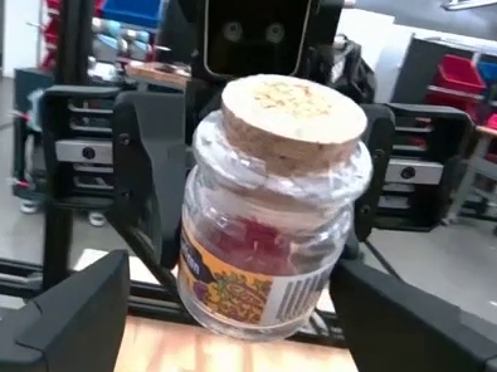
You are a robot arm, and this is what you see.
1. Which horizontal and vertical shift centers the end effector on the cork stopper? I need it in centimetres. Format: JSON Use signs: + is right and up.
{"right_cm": 0.8, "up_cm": 4.2}
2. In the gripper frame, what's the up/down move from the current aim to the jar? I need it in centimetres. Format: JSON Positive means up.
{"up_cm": 2.9}
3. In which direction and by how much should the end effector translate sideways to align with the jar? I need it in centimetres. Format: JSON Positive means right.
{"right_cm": 0.4}
